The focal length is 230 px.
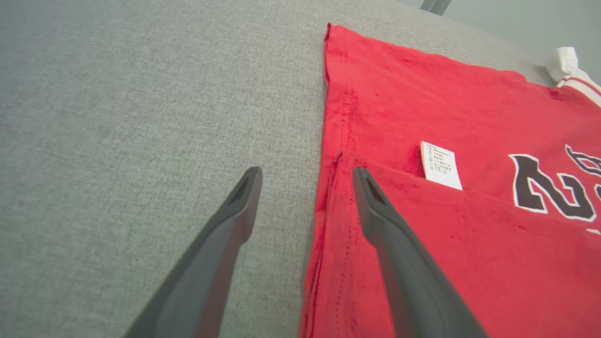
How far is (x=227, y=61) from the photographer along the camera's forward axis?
16.7 cm

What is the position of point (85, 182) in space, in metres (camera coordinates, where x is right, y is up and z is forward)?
(-0.108, -0.010, 0.110)

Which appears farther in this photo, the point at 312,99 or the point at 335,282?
the point at 312,99

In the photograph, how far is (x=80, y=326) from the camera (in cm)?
8.6

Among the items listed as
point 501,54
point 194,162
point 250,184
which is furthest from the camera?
point 501,54

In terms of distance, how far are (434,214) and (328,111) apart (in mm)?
91

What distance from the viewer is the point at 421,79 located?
0.652 feet

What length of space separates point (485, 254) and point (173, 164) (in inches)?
7.16

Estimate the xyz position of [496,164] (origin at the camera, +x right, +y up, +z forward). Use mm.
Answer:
(143, -1, 163)

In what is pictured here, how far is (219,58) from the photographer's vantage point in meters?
0.167

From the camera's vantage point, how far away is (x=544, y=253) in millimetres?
133

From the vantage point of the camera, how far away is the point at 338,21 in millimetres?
225

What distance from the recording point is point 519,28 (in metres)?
0.569

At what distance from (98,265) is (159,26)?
173mm

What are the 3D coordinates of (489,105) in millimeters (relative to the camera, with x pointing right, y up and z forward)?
(169, 51, 200)

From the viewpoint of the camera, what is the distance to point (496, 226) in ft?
0.444

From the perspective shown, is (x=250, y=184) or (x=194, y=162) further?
(x=194, y=162)

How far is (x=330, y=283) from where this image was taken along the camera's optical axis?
10.7cm

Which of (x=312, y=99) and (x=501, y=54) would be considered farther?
(x=501, y=54)

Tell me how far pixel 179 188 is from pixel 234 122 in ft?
0.165

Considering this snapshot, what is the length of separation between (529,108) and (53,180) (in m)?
0.362

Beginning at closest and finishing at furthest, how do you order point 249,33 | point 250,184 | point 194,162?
point 250,184
point 194,162
point 249,33

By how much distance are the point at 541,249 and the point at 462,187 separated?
0.059m
